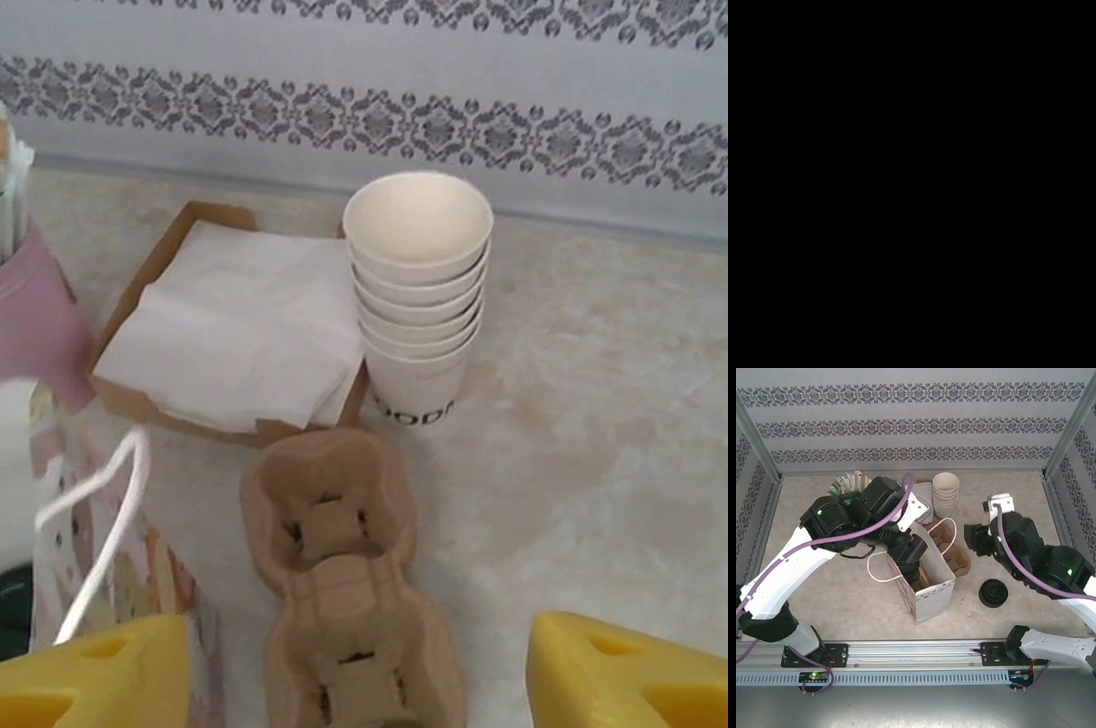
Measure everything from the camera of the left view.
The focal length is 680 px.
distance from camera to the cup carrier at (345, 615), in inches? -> 15.0 in
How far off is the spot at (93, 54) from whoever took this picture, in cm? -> 68.6 cm
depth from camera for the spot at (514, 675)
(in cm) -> 42.4 cm
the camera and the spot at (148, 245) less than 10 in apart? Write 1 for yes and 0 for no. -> 0
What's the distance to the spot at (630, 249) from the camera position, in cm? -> 65.7 cm
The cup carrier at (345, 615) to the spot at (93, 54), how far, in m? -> 0.609 m
